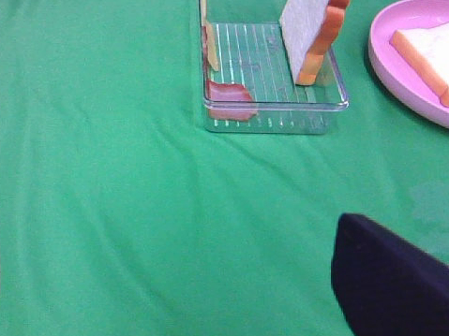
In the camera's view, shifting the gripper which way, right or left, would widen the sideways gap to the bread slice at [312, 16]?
left
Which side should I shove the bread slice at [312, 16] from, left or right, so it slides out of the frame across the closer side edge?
left
